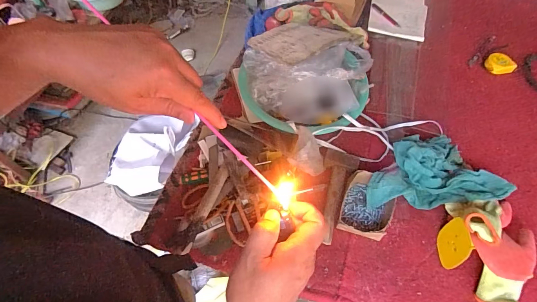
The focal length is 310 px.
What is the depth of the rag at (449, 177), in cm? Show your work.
Endpoints: (366, 188), (516, 188)
True span ≈ 34.4 cm
Span in the image = 516 - 366 = 150 px
Distance = focal length * true span / span in the image = 310 * 34.4 / 150 = 71.1 cm
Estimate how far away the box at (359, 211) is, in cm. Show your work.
Endpoints: (371, 172), (353, 233)
True span ≈ 13.8 cm
Span in the image = sqrt((371 - 353)^2 + (233 - 172)^2) = 64 px
Distance = focal length * true span / span in the image = 310 * 13.8 / 64 = 66.8 cm
